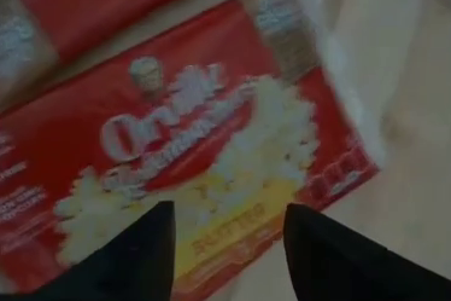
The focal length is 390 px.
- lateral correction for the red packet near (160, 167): left
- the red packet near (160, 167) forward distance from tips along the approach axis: 4.1 cm
